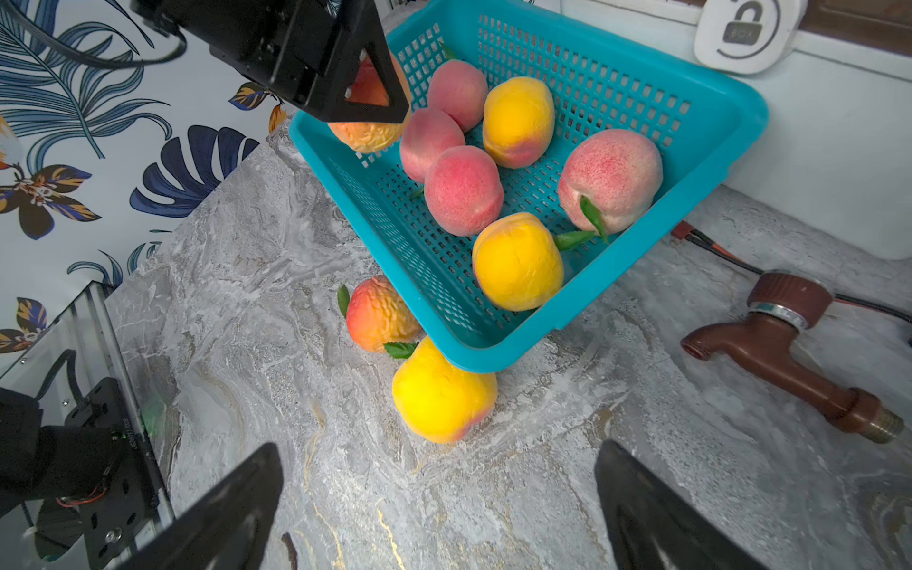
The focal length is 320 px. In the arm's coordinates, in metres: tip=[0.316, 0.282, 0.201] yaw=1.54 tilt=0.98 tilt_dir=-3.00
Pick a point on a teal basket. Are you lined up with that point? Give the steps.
Teal basket: pixel (619, 86)
Spot straight below the gripper: (502, 462)
Error right in the picture ≈ 0.128 m
Error up in the picture ≈ 0.265 m
Picture right, in the arm's axes = (cos(yaw), sin(yaw)) = (cos(1.54), sin(1.54)) = (0.031, 1.000)
Picture up, in the arm's axes = (-sin(yaw), cos(yaw)) = (-1.000, 0.031)
Move = error right * picture right + error up * picture up = 0.128 * (0.031, 1.000) + 0.265 * (-1.000, 0.031) = (-0.261, 0.136) m
New position = tip + move = (0.316, 0.282) + (-0.261, 0.136) = (0.055, 0.418) m
Length of the move = sqrt((-0.261)^2 + 0.136^2) = 0.294 m
Lined up (within 0.02 m)? 0.294 >= 0.02, so no
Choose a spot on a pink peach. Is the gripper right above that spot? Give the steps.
Pink peach: pixel (463, 191)
Spot straight below the gripper: (502, 462)
Error right in the picture ≈ -0.011 m
Error up in the picture ≈ 0.198 m
Picture right, in the arm's axes = (cos(yaw), sin(yaw)) = (cos(1.54), sin(1.54)) = (0.031, 1.000)
Picture up, in the arm's axes = (-sin(yaw), cos(yaw)) = (-1.000, 0.031)
Move = error right * picture right + error up * picture up = -0.011 * (0.031, 1.000) + 0.198 * (-1.000, 0.031) = (-0.198, -0.005) m
New position = tip + move = (0.316, 0.282) + (-0.198, -0.005) = (0.118, 0.277) m
Length of the move = sqrt((-0.198)^2 + (-0.005)^2) = 0.198 m
Lined up (within 0.02 m)? 0.198 >= 0.02, so no
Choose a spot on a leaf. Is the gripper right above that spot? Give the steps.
Leaf: pixel (587, 206)
Spot straight below the gripper: (502, 462)
Error right in the picture ≈ 0.090 m
Error up in the picture ≈ 0.176 m
Picture right, in the arm's axes = (cos(yaw), sin(yaw)) = (cos(1.54), sin(1.54)) = (0.031, 1.000)
Picture up, in the arm's axes = (-sin(yaw), cos(yaw)) = (-1.000, 0.031)
Move = error right * picture right + error up * picture up = 0.090 * (0.031, 1.000) + 0.176 * (-1.000, 0.031) = (-0.173, 0.095) m
New position = tip + move = (0.316, 0.282) + (-0.173, 0.095) = (0.143, 0.377) m
Length of the move = sqrt((-0.173)^2 + 0.095^2) = 0.197 m
Lined up (within 0.02 m)? 0.197 >= 0.02, so no
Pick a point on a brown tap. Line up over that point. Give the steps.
Brown tap: pixel (790, 301)
Spot straight below the gripper: (502, 462)
Error right in the picture ≈ 0.204 m
Error up in the picture ≈ 0.091 m
Picture right, in the arm's axes = (cos(yaw), sin(yaw)) = (cos(1.54), sin(1.54)) = (0.031, 1.000)
Picture up, in the arm's axes = (-sin(yaw), cos(yaw)) = (-1.000, 0.031)
Move = error right * picture right + error up * picture up = 0.204 * (0.031, 1.000) + 0.091 * (-1.000, 0.031) = (-0.085, 0.207) m
New position = tip + move = (0.316, 0.282) + (-0.085, 0.207) = (0.231, 0.489) m
Length of the move = sqrt((-0.085)^2 + 0.207^2) = 0.224 m
Lined up before the move (within 0.02 m)? 0.224 >= 0.02, so no
